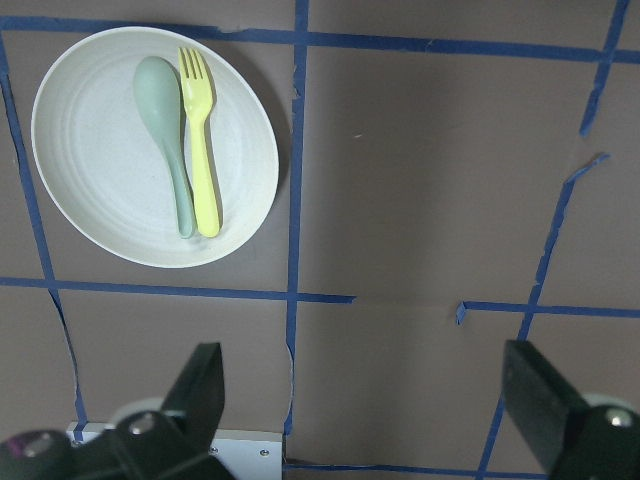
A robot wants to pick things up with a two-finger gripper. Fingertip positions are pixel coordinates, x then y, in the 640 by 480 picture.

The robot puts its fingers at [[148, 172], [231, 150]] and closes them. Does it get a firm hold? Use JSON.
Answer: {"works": true}

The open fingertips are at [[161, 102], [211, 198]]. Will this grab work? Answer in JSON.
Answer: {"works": false, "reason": "too_narrow"}

